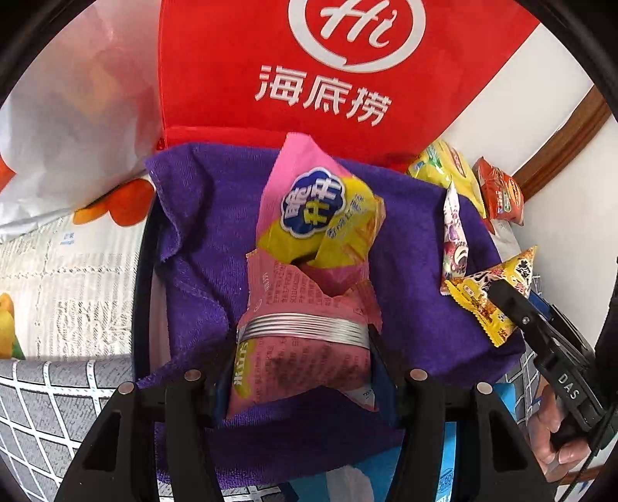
**Determine the distance from the purple towel at (208,231) to the pink snack packet at (309,293).**
96 mm

**The yellow triangular packet at (476,293) is how far from the red paper bag at (347,77)?**
180 mm

**Find the depth of the purple towel at (208,231).**
151 mm

**Depth reading at the point at (487,232)?**
224 mm

**Answer this for the image: the yellow triangular packet at (476,293) closer to the camera than the pink snack packet at (309,293)?**
no

**The point at (217,147) or the point at (339,182): which one is farther away from the camera?**
the point at (217,147)

